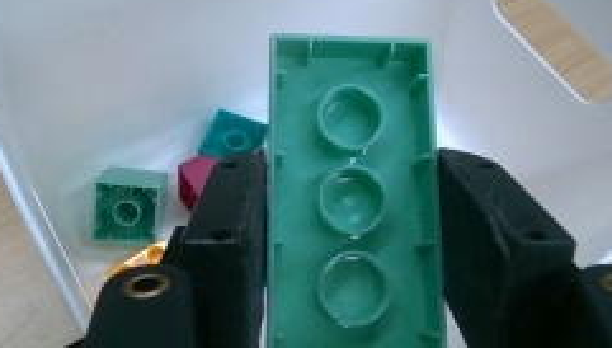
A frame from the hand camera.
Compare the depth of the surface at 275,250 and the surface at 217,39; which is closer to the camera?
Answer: Of the surface at 275,250 and the surface at 217,39, the one in front from the camera's view is the surface at 275,250.
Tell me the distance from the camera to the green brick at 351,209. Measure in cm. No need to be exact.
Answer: Seen from the camera, the green brick at 351,209 lies at a depth of 10 centimeters.
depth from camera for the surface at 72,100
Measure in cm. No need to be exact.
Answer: Relative to the camera, the surface at 72,100 sits at a depth of 24 centimeters.
